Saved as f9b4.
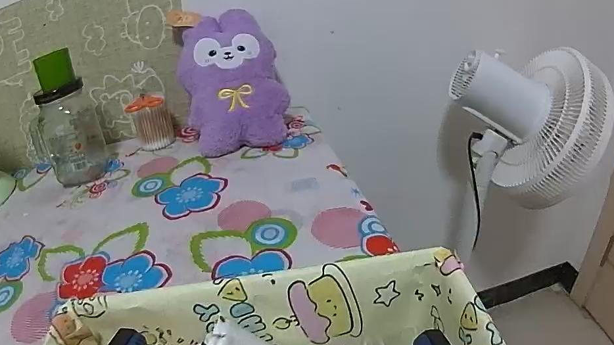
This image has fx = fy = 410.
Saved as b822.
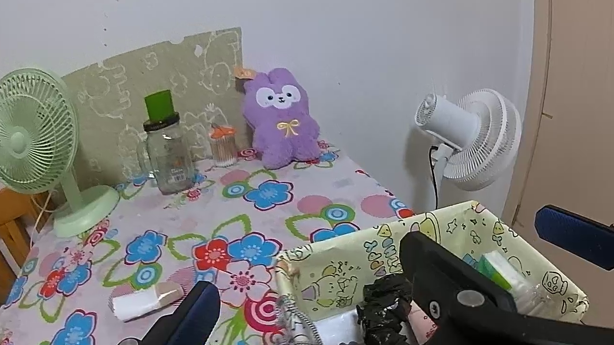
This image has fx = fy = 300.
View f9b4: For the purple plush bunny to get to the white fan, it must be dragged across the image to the right.
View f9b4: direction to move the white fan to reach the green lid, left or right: left
